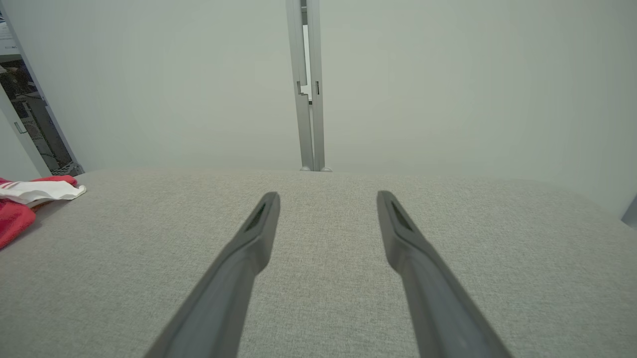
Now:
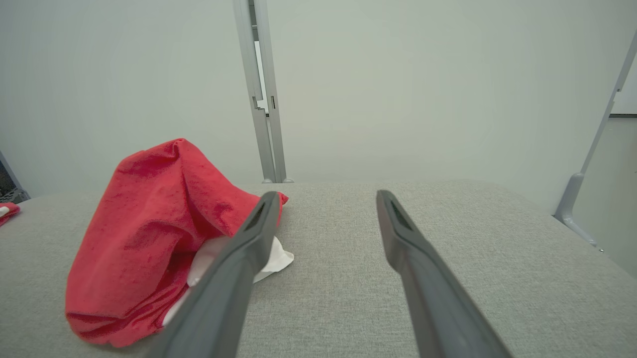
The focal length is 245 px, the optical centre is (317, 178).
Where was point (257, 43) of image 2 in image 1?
[305, 26]
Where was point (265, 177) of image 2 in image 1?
[303, 164]
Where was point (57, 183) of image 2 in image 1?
[108, 160]
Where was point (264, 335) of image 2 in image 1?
[320, 333]
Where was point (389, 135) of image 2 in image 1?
[439, 127]
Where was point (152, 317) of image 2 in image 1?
hidden
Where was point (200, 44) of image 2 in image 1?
[248, 26]
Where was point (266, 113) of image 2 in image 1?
[310, 101]
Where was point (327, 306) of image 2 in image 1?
[386, 308]
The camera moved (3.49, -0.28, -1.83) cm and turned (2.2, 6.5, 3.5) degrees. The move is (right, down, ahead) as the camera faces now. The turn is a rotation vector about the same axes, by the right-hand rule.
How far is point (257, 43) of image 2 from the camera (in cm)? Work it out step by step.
Match in image 1: (305, 26)
Lens distortion: small
Without the rotation = (305, 26) rotated by (-2.2, -6.5, -3.5) degrees = (269, 39)
Disparity in x = 269 - 257 = 12 px
Pixels from centre = 269 - 317 = -48 px
Depth = (focal length * move right - pixels from centre * move ahead) / disparity = (245 * 3.49 - (-48) * (-1.83)) / 12 = (855.05 - 87.84) / 12 = 767.21 / 12 = 63.9 cm
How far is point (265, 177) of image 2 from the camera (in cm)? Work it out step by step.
Match in image 1: (303, 164)
Lens distortion: small
Without the rotation = (303, 164) rotated by (-2.2, -6.5, -3.5) degrees = (274, 175)
Disparity in x = 274 - 265 = 9 px, too small to triangulate
Depth by eye: about 80.9 cm
